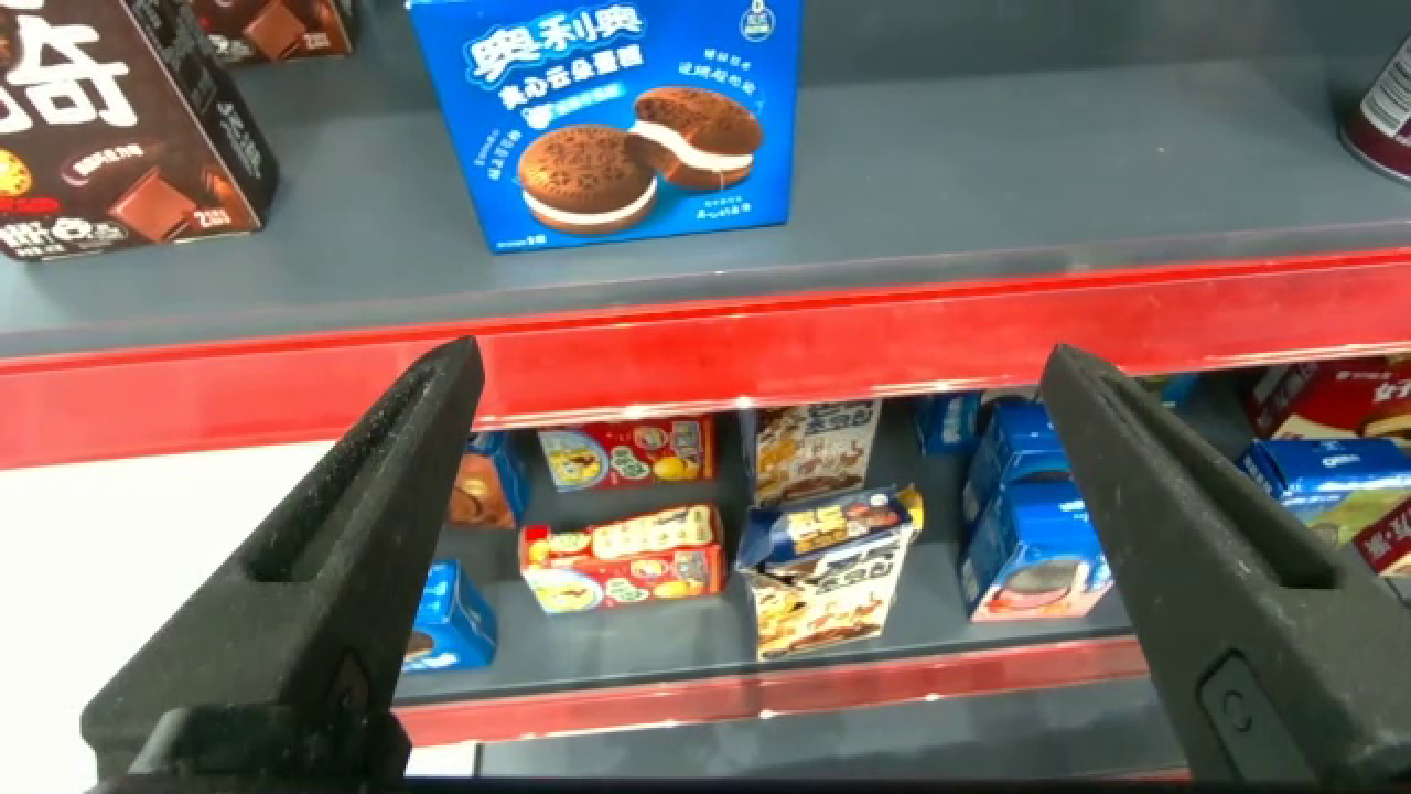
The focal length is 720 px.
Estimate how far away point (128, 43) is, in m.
0.221
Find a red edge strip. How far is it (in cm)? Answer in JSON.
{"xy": [133, 387], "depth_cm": 24.3}
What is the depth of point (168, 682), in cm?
6.7
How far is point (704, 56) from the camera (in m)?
0.216
